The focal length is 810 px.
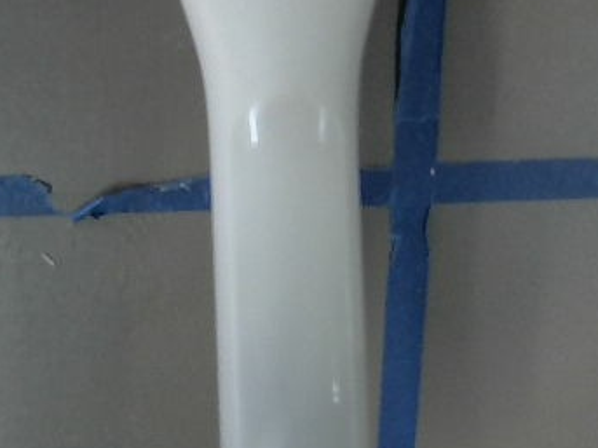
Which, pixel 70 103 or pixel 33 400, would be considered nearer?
pixel 70 103

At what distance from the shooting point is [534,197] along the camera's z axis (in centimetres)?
19.3

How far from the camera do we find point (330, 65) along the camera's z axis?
123 mm

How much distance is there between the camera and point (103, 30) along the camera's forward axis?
169mm

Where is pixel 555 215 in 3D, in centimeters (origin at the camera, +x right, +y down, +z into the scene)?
(5.9, -0.2, 19.5)

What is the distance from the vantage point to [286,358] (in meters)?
0.12

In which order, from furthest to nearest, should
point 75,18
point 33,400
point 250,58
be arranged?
point 33,400
point 75,18
point 250,58

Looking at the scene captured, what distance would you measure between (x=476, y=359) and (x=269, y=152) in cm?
10.8

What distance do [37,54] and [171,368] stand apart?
8.3cm

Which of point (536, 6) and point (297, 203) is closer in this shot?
point (297, 203)

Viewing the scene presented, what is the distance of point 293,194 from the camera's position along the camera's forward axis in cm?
12.3

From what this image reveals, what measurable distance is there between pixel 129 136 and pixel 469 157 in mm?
77

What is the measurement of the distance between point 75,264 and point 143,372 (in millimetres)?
33

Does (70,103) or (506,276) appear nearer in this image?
(70,103)

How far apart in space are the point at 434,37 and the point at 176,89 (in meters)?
0.06

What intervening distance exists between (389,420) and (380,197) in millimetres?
61

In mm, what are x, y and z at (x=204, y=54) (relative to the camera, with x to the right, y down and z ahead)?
(-15, -26, 125)

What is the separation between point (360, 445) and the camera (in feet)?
0.43

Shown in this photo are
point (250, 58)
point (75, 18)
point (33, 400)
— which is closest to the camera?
point (250, 58)

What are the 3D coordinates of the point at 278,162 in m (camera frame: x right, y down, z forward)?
(-0.003, -0.009, 0.122)

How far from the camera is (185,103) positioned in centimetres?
17.6

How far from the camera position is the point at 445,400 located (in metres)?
0.21

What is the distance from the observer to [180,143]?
17.9 centimetres
